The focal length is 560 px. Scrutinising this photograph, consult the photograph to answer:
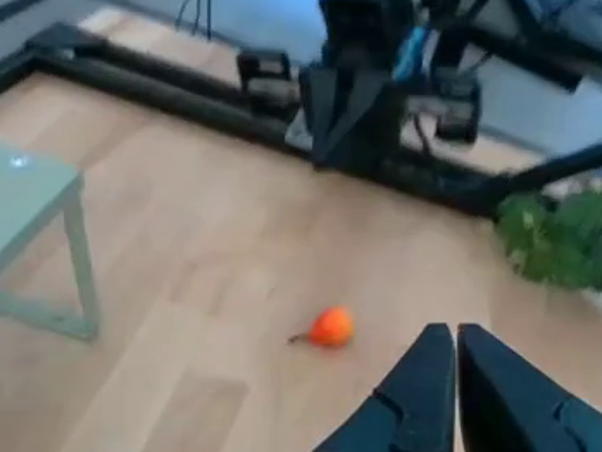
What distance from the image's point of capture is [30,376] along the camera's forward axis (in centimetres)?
41.5

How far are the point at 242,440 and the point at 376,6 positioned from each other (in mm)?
312

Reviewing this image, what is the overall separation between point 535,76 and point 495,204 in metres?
0.433

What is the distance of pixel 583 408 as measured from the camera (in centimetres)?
6.5

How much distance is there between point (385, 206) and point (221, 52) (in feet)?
1.090

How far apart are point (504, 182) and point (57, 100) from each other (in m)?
0.485

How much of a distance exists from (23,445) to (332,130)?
282 mm

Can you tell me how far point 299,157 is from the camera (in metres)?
0.647

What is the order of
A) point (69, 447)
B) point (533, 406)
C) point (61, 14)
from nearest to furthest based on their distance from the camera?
point (533, 406) → point (69, 447) → point (61, 14)

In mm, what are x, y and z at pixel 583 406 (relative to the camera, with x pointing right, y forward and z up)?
(36, 66, -23)

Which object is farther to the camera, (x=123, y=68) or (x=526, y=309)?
(x=123, y=68)

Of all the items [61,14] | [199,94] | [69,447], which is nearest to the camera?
[69,447]

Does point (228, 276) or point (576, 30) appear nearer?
point (228, 276)

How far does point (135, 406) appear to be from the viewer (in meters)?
0.408

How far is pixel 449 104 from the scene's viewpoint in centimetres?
39.2

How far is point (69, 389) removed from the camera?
412 millimetres

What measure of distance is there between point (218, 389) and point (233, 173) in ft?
0.834

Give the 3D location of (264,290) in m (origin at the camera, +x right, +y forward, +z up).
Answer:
(-0.030, 0.500, -0.057)

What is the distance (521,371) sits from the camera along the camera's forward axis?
7.8cm

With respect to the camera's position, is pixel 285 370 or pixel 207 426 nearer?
pixel 207 426

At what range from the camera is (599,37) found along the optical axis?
87.0 centimetres

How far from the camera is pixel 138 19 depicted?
2.618 ft

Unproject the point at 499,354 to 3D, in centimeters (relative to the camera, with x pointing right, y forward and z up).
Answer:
(3.1, 8.4, -2.0)
